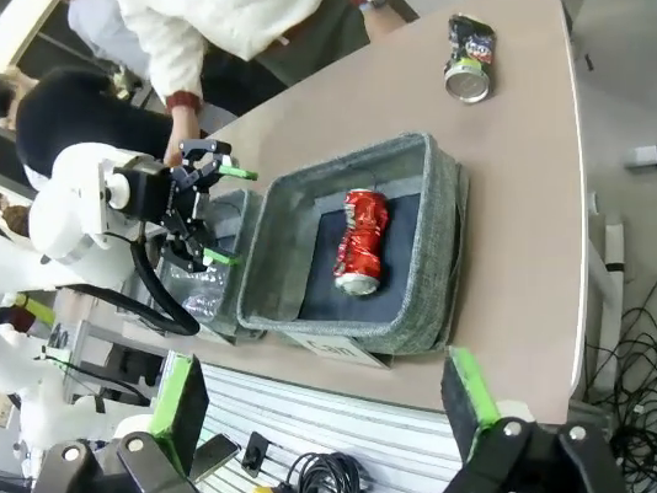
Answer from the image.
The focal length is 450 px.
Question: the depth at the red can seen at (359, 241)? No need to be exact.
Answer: About 0.52 m

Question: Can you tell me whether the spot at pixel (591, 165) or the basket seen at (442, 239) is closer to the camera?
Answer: The basket seen at (442, 239)

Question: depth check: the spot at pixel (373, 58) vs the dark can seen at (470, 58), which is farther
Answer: The spot at pixel (373, 58)

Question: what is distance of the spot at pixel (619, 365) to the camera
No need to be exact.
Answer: About 1.02 m

